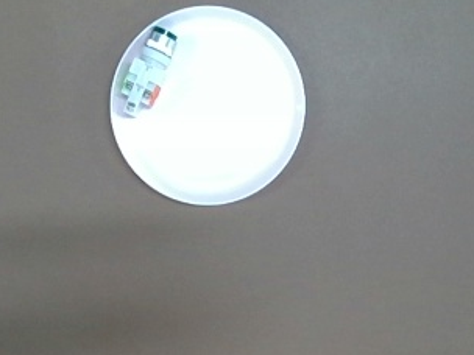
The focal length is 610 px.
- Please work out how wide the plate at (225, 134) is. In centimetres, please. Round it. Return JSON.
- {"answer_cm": 19}
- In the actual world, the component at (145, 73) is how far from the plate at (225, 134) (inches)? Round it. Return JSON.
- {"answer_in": 4}
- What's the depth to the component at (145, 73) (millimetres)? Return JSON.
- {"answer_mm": 544}
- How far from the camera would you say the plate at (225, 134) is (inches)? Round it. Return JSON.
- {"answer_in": 23}
